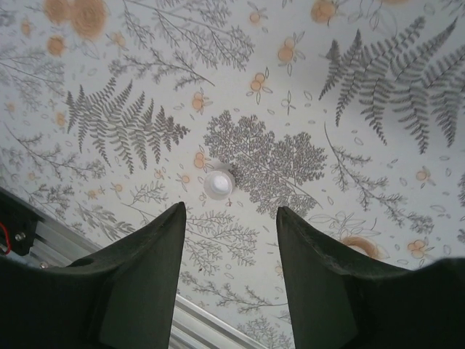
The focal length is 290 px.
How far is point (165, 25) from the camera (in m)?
0.277
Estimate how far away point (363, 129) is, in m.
0.246
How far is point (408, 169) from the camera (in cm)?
24.2
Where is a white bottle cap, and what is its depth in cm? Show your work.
Position in the image: (219, 183)
Edges: (203, 185), (234, 185)
Size in the image = 234 - 203 = 31 px
Physical size ~ 3.1 cm
Depth = focal length * physical size / size in the image = 290 * 3.1 / 31 = 29.0 cm
